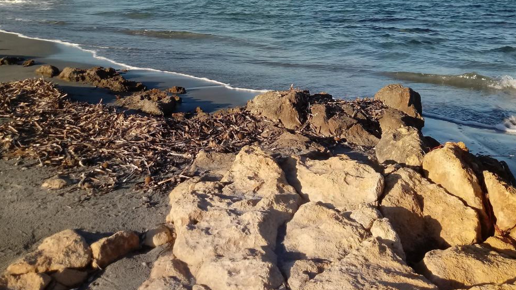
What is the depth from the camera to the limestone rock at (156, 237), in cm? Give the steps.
Edge pixels: (143, 241), (173, 231)
Physical size across the view ~ 27.3 cm
Size in pixels = sqrt((173 - 143)**2 + (241 - 231)**2) = 32 px
Focal length ~ 410 px
Distance from the camera = focal length * physical size / size in pixels = 410 * 27.3 / 32 = 349.8 cm
